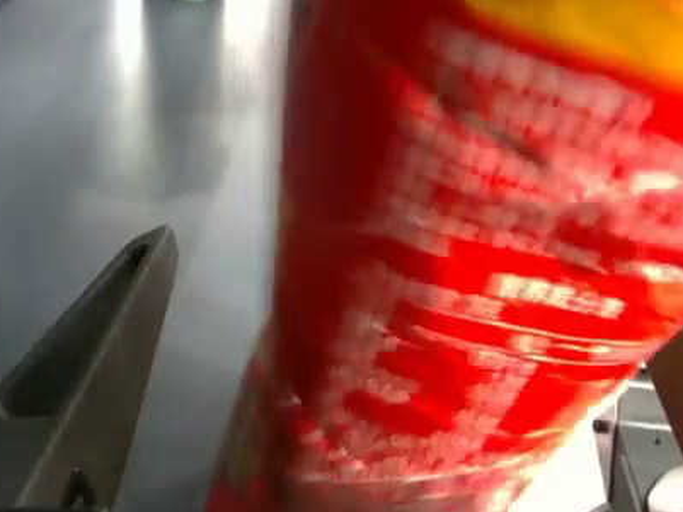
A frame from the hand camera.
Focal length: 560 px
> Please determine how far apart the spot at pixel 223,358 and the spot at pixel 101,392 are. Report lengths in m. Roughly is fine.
0.13
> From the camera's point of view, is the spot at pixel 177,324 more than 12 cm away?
Yes
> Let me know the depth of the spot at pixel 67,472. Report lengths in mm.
74
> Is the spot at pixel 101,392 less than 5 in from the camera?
Yes
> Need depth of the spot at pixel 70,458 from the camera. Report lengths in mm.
74
